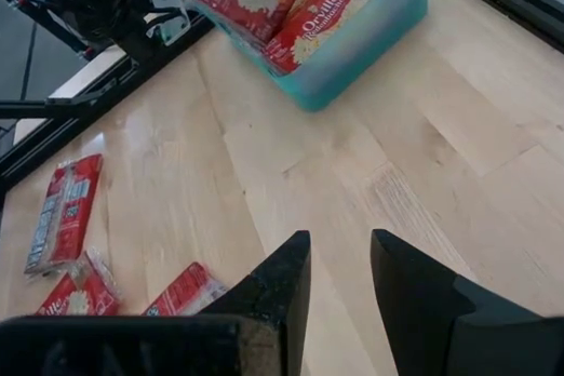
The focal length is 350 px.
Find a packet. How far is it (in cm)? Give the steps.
Position in the image: (64, 214)
Edges: (49, 270), (82, 159)
Size in pixels = sqrt((82 - 49)^2 + (270 - 159)^2) = 116 px
True size ≈ 15.9 cm
Depth = focal length * true size / size in pixels = 350 * 15.9 / 116 = 48.0 cm
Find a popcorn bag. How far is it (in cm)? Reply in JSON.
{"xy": [83, 295], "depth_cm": 38.4}
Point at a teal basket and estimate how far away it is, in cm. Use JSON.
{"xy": [370, 34], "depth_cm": 34.1}
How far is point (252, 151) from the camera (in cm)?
38.3
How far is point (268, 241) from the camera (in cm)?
32.6
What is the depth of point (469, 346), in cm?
5.3
